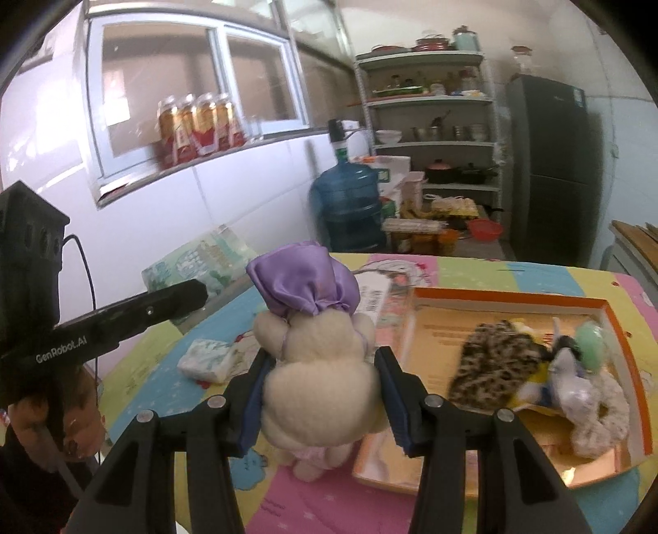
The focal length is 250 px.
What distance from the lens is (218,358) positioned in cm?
28.2

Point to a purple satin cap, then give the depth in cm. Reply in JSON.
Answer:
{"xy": [306, 279], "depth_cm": 10.6}

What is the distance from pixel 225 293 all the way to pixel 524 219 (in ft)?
6.589

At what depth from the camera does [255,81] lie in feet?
2.478

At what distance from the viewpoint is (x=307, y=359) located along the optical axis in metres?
0.097

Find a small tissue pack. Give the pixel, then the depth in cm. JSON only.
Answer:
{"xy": [207, 359], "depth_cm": 28.2}

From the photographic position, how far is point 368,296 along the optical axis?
0.859 feet

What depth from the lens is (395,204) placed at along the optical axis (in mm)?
1284

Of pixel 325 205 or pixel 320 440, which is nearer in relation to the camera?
pixel 320 440

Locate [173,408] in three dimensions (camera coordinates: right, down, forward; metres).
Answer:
(-0.193, 0.153, 0.249)

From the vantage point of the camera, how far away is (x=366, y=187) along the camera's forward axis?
0.955m

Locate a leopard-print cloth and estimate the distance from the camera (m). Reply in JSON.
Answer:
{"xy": [492, 366], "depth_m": 0.172}

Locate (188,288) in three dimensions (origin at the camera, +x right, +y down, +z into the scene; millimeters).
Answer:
(-80, 1, 131)

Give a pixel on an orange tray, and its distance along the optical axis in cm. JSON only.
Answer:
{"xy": [510, 297], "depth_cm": 24.9}

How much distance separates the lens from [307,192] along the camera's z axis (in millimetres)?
985

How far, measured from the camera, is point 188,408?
0.249 m

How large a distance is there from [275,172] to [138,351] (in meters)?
0.693

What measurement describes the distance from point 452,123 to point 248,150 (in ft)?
5.972

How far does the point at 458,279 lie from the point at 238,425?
14.32 inches

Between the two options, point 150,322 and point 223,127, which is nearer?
point 150,322

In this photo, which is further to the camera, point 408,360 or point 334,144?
point 334,144
